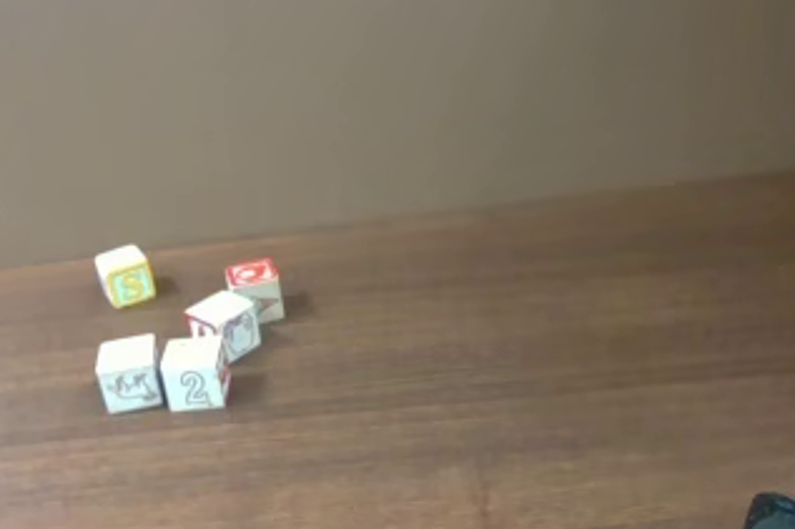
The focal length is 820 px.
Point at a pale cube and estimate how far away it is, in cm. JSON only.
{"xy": [194, 369], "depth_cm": 43.3}
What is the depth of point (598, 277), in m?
0.530
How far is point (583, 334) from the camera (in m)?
0.471
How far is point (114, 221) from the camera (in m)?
0.638
